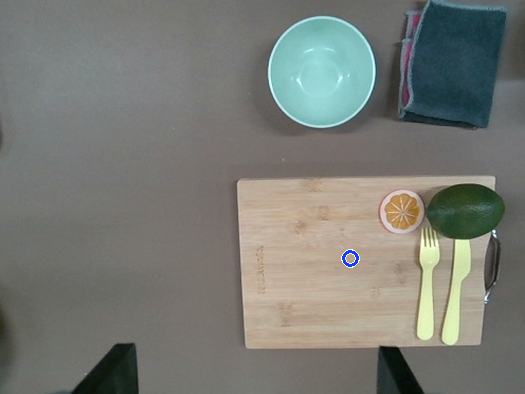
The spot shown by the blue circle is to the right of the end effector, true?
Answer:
yep
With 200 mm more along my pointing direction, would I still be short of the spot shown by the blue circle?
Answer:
yep
